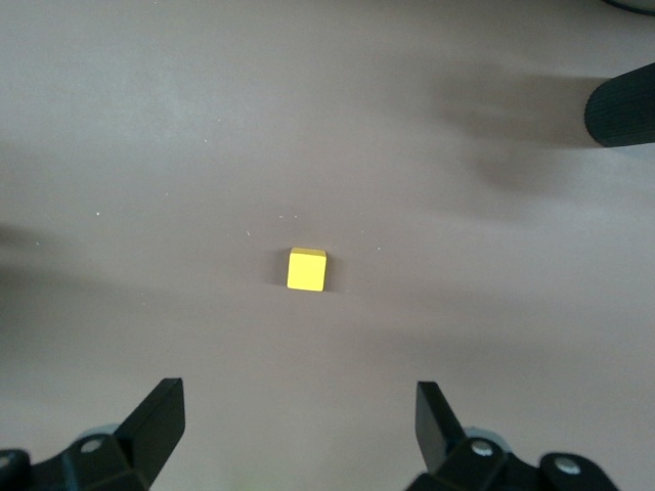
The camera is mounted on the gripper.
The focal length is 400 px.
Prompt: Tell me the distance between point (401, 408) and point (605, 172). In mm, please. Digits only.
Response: 476

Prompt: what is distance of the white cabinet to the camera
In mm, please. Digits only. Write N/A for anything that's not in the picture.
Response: N/A

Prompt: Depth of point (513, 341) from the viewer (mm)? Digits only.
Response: 621

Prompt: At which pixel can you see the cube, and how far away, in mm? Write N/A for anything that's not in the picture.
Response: (305, 270), 548 mm

